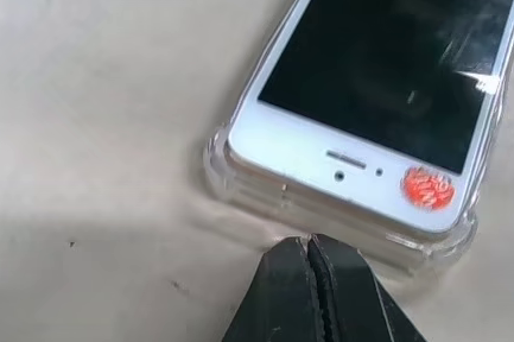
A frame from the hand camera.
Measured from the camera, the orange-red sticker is 10.5 cm away.
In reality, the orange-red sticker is 1.2 cm wide.
